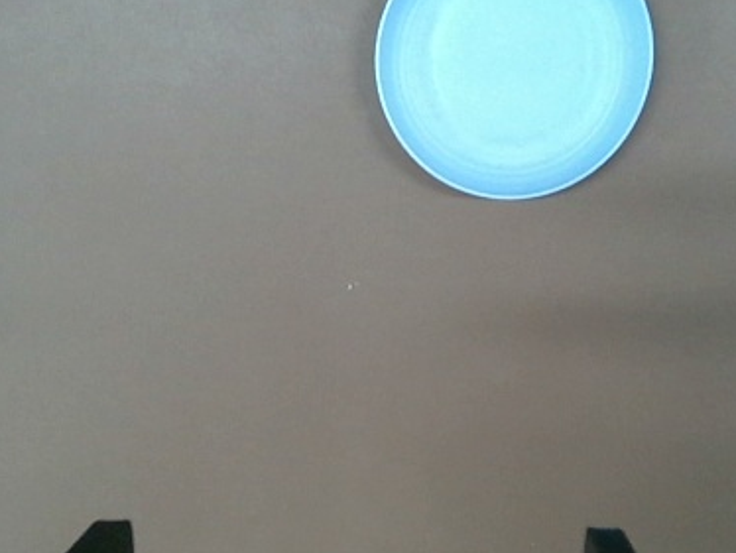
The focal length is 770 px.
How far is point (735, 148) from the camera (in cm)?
57.8
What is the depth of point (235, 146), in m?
0.60
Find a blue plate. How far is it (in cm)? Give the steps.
Position in the image: (512, 44)
Opposite edges: (376, 56), (652, 56)
Size in the image = 652 - 376 = 276 px
Physical size ≈ 19.8 cm
Distance = focal length * physical size / size in the image = 770 * 19.8 / 276 = 55.2 cm
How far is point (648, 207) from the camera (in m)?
0.59
